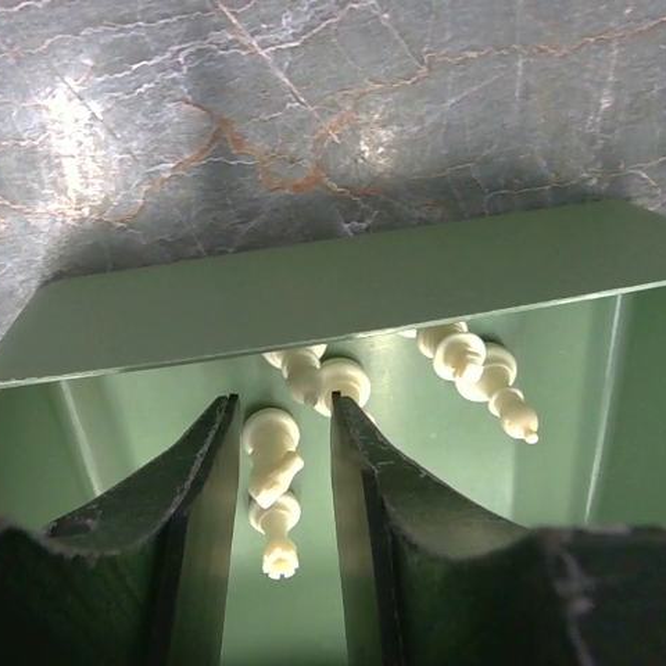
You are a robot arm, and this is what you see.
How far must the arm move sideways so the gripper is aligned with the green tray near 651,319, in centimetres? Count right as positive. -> +11.0
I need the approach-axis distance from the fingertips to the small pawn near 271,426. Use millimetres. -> 15
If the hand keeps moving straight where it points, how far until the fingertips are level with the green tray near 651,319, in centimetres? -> 3.6
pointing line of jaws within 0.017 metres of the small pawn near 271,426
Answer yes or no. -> no
